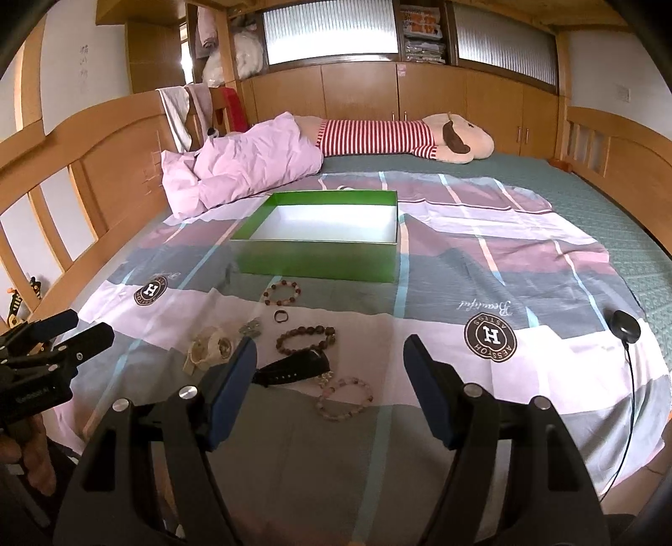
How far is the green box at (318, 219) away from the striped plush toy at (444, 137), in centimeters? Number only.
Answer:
75.9
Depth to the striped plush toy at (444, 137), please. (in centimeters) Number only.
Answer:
90.9
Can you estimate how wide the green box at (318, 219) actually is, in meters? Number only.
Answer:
0.298
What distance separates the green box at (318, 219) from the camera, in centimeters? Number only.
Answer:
56.6
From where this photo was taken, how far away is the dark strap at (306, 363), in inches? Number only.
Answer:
10.6
